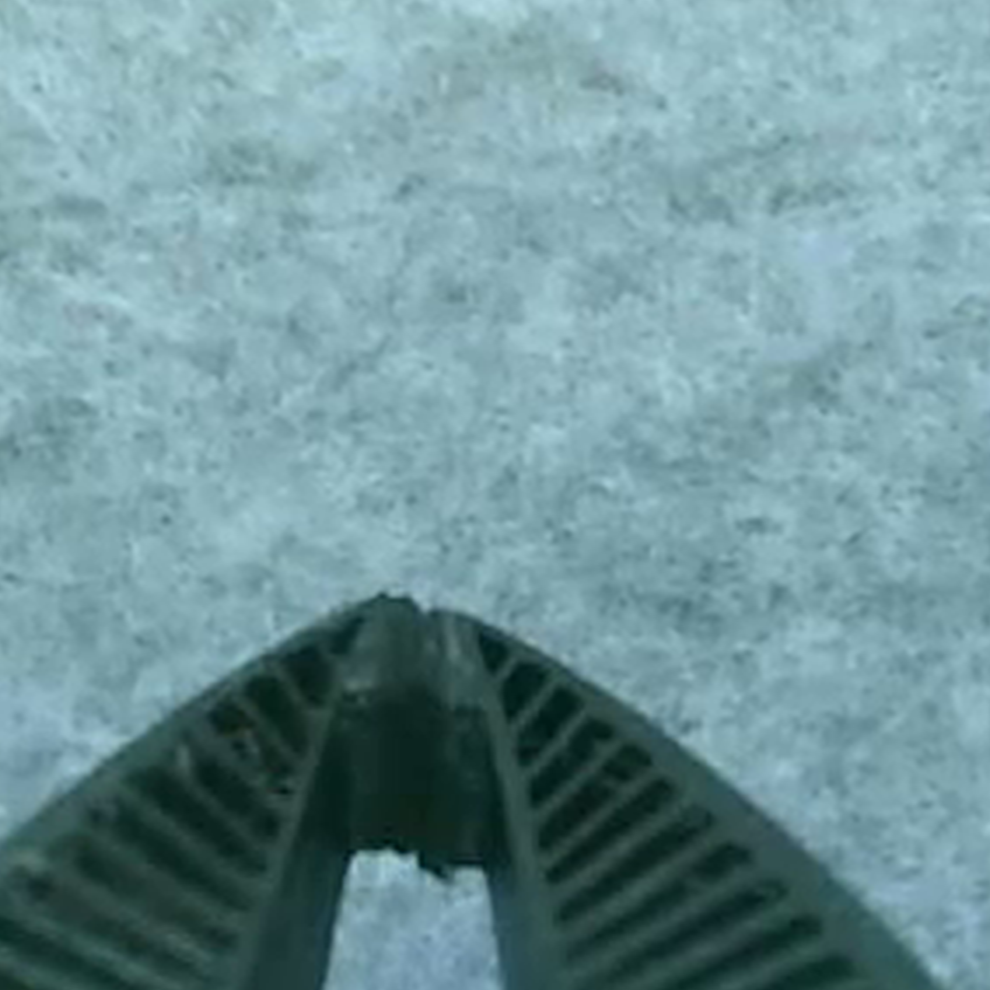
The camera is 15.5 cm above the table.
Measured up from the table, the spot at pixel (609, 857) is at 5.5 cm.
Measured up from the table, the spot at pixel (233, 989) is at 6.2 cm.
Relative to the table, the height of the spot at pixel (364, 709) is 3.9 cm.
